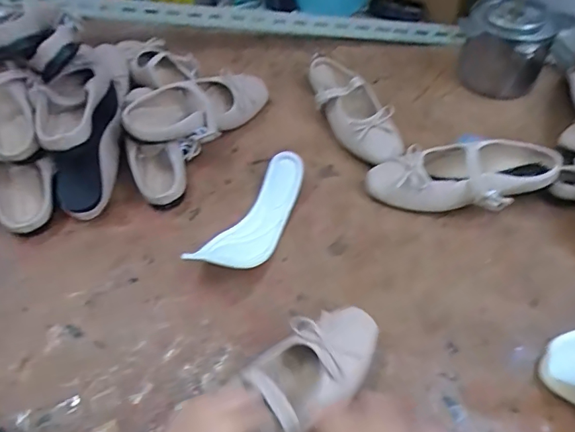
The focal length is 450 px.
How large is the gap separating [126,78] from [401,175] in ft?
1.70

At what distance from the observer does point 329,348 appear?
0.45 metres

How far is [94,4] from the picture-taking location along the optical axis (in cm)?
86.2

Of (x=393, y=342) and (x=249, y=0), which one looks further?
(x=249, y=0)

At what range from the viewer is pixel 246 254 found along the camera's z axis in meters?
0.57

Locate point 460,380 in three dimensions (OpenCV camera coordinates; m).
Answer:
(0.181, 0.172, 0.462)

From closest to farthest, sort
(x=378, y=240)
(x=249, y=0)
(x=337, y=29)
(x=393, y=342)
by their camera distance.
(x=393, y=342)
(x=378, y=240)
(x=337, y=29)
(x=249, y=0)

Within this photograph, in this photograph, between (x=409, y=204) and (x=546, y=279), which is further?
(x=409, y=204)

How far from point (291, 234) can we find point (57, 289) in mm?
296

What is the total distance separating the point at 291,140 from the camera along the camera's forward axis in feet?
2.32

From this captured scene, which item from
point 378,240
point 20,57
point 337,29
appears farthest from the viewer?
point 337,29

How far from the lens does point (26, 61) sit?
65.1 centimetres

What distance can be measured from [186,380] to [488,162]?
451mm

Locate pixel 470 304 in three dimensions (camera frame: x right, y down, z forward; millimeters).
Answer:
(215, 104, 517)

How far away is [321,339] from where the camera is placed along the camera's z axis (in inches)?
17.72

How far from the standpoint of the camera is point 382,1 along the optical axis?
3.001 ft

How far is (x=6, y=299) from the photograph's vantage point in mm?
581

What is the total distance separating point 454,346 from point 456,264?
10.8 centimetres

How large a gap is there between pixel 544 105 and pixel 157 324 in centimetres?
67.4

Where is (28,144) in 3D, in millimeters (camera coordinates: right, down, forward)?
(-330, -91, 605)

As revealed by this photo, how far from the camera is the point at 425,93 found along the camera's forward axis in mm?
740

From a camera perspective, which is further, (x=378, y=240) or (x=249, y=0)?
(x=249, y=0)

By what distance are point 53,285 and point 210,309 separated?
20.5cm
